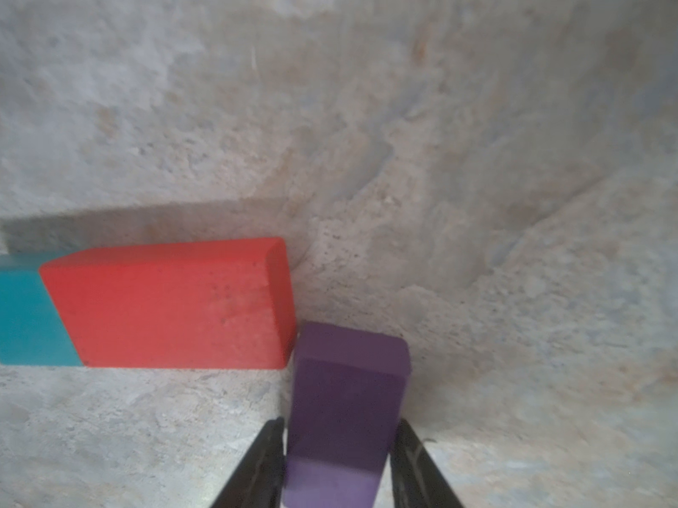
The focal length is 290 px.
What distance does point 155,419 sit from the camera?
0.11 meters

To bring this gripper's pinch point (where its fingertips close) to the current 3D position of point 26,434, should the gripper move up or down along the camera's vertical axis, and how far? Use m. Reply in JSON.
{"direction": "down", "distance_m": 0.022}

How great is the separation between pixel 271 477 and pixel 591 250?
3.85 inches

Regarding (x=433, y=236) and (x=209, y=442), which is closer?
(x=433, y=236)

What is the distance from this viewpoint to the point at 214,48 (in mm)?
67

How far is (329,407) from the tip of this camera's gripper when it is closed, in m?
0.02

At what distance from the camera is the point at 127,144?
76mm

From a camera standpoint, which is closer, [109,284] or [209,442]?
[109,284]

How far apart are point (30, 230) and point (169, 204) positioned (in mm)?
50

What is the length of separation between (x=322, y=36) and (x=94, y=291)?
0.08 metres

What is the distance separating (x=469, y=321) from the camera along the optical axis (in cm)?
8.0

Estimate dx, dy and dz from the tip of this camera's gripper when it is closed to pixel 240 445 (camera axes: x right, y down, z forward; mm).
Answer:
(-38, 15, 16)

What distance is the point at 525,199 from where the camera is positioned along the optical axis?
0.07 m

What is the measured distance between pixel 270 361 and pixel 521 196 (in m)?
0.07

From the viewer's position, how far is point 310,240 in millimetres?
78

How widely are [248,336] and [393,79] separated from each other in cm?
6.5

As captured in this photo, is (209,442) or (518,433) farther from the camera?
(209,442)

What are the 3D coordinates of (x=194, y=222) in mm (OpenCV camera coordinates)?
(-41, -8, 81)

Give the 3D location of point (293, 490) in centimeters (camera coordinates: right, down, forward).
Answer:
(-1.4, 6.8, 8.5)

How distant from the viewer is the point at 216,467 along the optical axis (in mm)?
115

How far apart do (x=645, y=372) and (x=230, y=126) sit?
0.414ft

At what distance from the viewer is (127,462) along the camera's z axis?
12.2cm

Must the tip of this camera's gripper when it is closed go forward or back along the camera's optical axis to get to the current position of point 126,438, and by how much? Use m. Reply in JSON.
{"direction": "forward", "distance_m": 0.024}

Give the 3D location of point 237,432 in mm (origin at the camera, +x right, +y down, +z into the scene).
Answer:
(-39, 64, 106)

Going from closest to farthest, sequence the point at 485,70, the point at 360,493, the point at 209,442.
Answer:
1. the point at 485,70
2. the point at 360,493
3. the point at 209,442

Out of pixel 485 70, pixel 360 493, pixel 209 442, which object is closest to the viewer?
pixel 485 70

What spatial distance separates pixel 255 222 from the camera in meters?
0.08
